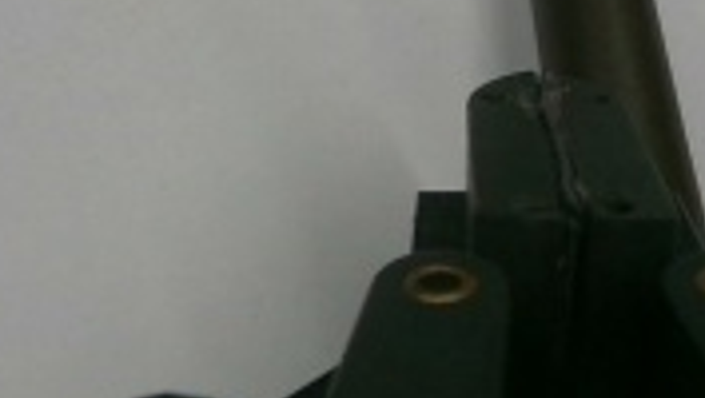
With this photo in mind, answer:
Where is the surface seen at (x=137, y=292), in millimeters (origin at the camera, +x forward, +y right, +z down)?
(124, -28, 12)

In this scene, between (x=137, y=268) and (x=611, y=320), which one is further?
(x=137, y=268)

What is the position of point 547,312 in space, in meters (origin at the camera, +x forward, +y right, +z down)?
(0.077, 0.017, 0.010)

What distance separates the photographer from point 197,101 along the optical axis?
134 millimetres

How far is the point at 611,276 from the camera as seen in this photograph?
0.239 feet

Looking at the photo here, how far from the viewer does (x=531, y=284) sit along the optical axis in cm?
7.6

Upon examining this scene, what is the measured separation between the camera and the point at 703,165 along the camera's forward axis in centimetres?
13.1

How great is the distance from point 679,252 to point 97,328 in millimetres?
79

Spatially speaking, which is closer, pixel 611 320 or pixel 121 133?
pixel 611 320

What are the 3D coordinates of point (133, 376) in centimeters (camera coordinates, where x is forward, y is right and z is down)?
(11.9, -2.8, 2.2)

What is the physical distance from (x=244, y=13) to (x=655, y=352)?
0.299 ft

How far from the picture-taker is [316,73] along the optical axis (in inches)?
5.37

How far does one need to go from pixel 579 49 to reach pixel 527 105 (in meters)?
0.023

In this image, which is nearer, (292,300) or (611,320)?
(611,320)

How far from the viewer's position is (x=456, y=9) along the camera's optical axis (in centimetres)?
14.1

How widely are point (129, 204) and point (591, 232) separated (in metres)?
0.076

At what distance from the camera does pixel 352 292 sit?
124 millimetres

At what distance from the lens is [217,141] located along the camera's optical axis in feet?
0.433

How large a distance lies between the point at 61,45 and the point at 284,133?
0.037 metres

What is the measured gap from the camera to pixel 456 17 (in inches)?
5.54

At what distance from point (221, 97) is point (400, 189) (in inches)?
1.21
